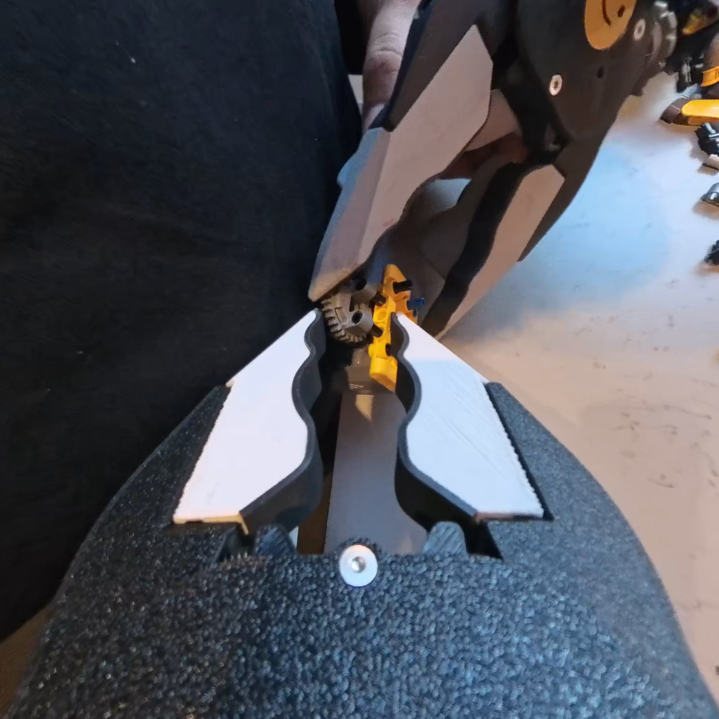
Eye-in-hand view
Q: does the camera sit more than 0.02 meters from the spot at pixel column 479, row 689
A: yes
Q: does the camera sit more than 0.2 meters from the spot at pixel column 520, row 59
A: no
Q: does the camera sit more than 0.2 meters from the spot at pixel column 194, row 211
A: no
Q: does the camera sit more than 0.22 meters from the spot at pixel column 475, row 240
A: no
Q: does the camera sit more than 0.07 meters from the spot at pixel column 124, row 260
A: yes
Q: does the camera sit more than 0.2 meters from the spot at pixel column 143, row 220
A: no
